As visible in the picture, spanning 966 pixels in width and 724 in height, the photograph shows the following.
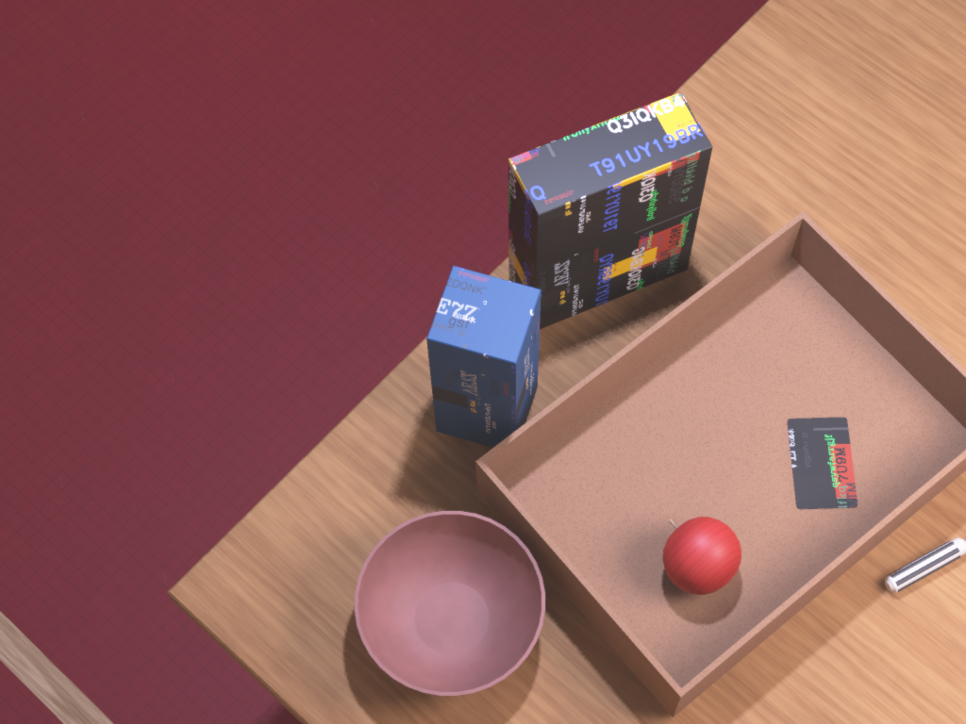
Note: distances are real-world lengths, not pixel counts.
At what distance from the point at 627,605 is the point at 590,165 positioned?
0.379 metres

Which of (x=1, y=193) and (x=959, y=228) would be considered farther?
(x=1, y=193)

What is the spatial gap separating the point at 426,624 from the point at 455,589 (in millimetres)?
39

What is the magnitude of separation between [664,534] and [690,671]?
0.122 m

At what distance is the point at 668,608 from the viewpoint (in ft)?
4.782

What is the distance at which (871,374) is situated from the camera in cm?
154.4

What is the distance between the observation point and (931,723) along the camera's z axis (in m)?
1.417

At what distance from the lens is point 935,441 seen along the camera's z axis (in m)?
1.517

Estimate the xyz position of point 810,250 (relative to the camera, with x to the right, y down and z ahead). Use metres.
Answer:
(0.300, -0.102, 1.556)

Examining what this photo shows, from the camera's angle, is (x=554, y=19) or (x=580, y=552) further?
(x=554, y=19)

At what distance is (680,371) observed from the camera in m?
1.548

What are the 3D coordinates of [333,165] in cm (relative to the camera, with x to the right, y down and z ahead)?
(-20.8, -27.4, 236.8)

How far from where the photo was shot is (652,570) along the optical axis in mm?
1472

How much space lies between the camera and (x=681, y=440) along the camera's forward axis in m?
1.521

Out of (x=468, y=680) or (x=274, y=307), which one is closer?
(x=468, y=680)

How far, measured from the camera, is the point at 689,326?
1546 millimetres

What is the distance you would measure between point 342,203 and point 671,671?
3.565ft
